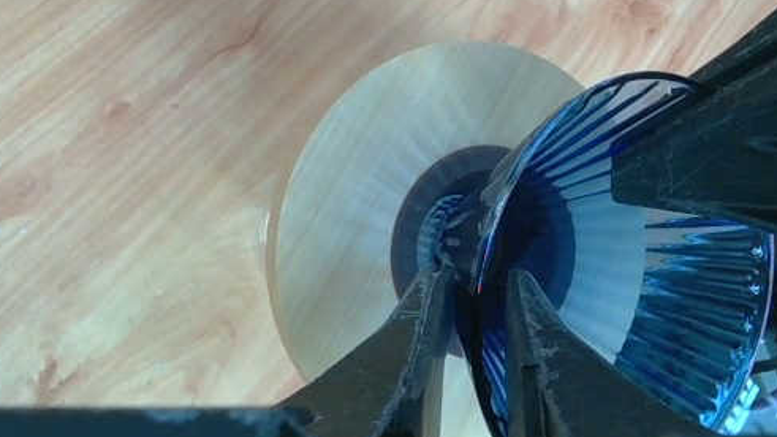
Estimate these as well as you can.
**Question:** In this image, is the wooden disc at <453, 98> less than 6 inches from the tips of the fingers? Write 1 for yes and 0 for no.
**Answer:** 1

